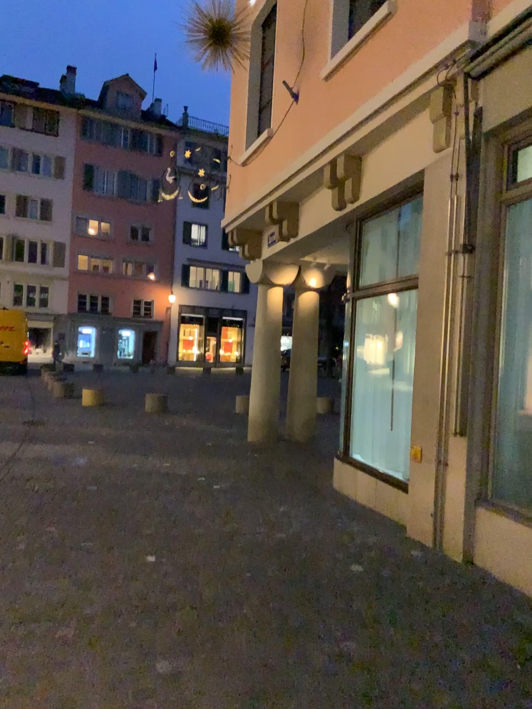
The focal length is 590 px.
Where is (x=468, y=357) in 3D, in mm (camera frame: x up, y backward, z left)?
(-72, -4027, -1391)

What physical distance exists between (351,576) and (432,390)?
1.44 m

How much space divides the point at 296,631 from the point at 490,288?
250 cm

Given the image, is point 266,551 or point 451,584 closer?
point 451,584

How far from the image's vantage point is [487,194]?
395cm

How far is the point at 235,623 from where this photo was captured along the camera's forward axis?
290cm

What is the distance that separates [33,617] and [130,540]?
4.04ft

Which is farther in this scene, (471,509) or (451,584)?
(471,509)

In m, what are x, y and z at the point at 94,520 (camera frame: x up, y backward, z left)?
(-1.35, -4.56, 1.32)

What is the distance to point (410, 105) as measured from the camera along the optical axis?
4.58 meters

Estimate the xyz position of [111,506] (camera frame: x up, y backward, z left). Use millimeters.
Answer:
(-1349, -4957, 1298)

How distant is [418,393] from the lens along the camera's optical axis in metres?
4.33

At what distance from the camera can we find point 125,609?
3.03m

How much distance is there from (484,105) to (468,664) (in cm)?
327

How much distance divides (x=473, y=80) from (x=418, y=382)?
2082 mm

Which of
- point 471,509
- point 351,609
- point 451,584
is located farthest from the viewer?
point 471,509

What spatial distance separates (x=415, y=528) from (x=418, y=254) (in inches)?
80.8

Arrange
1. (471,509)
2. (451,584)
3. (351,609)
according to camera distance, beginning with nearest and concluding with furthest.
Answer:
1. (351,609)
2. (451,584)
3. (471,509)

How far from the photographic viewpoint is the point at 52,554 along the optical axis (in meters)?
3.83

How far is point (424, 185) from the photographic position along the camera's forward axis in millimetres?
4453

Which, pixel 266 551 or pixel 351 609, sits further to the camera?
pixel 266 551

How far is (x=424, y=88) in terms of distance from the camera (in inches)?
172

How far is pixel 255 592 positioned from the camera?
129 inches
